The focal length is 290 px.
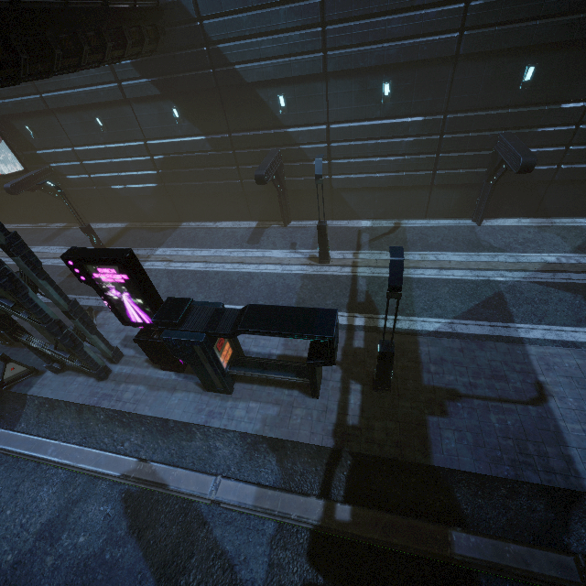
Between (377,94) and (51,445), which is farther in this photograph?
(377,94)

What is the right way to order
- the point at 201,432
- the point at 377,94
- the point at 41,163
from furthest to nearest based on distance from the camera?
the point at 41,163, the point at 377,94, the point at 201,432

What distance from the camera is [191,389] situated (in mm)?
11961

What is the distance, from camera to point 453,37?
12.9m

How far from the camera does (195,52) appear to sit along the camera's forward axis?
1523 centimetres

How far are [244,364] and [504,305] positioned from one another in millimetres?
11596

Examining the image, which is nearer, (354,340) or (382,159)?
(354,340)

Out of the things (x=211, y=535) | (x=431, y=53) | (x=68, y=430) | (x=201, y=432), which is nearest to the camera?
(x=211, y=535)

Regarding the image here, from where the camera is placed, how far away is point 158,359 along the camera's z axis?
1218 cm

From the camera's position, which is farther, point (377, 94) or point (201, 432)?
point (377, 94)

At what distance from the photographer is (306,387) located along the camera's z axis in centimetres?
1135

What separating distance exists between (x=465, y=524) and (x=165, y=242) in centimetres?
2172

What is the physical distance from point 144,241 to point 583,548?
25.7 m

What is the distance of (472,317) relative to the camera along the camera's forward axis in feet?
41.9

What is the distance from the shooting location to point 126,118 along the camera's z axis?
60.8 ft

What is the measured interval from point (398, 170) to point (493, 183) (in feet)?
16.2

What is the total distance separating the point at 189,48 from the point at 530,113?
1738 centimetres

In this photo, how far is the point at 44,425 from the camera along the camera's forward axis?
1264cm

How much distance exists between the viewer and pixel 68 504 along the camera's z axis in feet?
34.3

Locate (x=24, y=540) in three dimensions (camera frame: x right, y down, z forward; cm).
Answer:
(-900, 829, 981)

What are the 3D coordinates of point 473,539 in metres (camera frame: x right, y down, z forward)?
(4.85, 6.62, 7.86)

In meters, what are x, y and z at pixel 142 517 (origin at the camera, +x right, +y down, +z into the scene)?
(-5.06, 7.56, 9.85)

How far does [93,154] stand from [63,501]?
2072 cm
